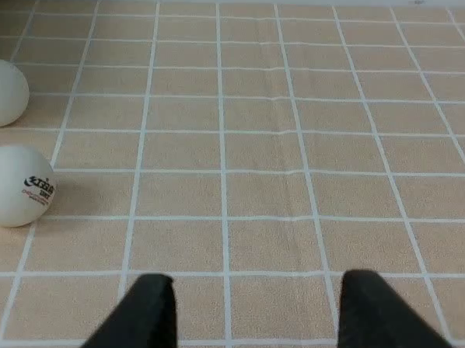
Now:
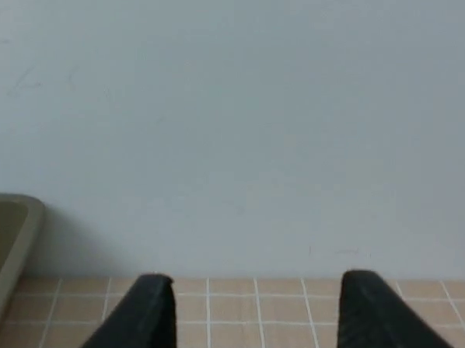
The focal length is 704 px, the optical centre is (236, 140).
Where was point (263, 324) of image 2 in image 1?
[286, 44]
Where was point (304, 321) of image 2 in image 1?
[336, 42]
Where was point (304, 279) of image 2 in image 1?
[335, 6]
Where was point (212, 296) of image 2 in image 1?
[224, 19]
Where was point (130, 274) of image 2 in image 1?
out of view
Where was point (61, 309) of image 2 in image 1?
[37, 26]
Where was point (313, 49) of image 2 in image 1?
out of view
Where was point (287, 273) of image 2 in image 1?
out of view
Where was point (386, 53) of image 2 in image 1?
out of view
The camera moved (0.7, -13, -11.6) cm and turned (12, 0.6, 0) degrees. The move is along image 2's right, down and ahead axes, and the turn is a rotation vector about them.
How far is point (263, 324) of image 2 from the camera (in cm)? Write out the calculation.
In image 1: (286, 44)
Lens distortion: small
Corrected for the turn = (286, 44) rotated by (-12, -0.6, 0) degrees = (278, 192)
Parallax in y = 192 - 324 = -132 px
Pixels from centre = 192 - 140 = 52 px
Depth = (focal length * move down - pixels from centre * move ahead) / parallax = (704 * (-13) - 52 * (-11.6)) / (-132) = (-9152 - (-603.2)) / (-132) = -8548.8 / (-132) = 64.8 cm
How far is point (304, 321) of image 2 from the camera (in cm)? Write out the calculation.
In image 1: (336, 42)
Lens distortion: small
Corrected for the turn = (336, 42) rotated by (-12, -0.6, 0) degrees = (328, 190)
Parallax in y = 190 - 321 = -131 px
Pixels from centre = 190 - 140 = 50 px
Depth = (focal length * move down - pixels from centre * move ahead) / parallax = (704 * (-13) - 50 * (-11.6)) / (-131) = (-9152 - (-580)) / (-131) = -8572 / (-131) = 65.4 cm
